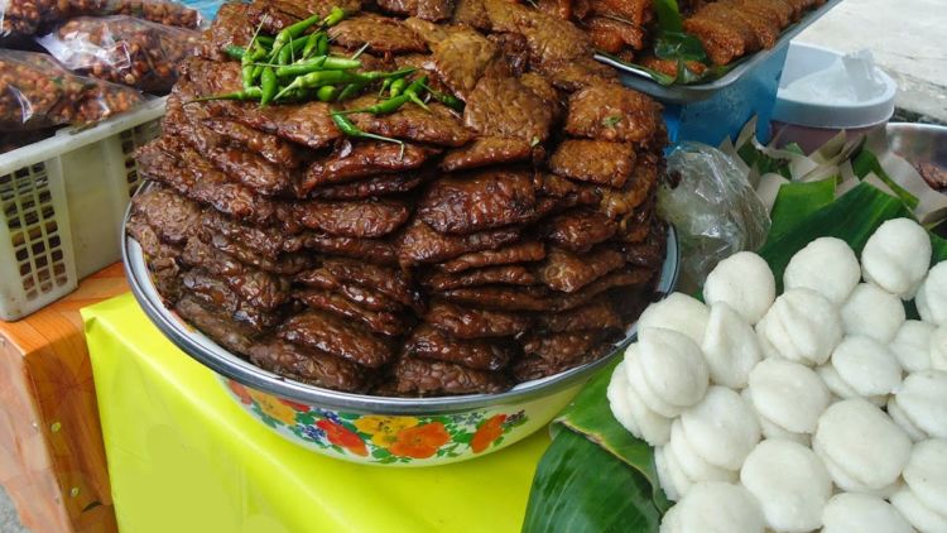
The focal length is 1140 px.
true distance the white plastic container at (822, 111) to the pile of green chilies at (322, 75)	87 centimetres
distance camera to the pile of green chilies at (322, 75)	86 centimetres
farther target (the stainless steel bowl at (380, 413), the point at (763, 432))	The stainless steel bowl at (380, 413)
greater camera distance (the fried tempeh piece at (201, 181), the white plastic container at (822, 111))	The white plastic container
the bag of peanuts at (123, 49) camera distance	124 centimetres
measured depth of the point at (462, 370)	83 centimetres
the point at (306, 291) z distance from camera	85 centimetres
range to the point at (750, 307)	76 centimetres
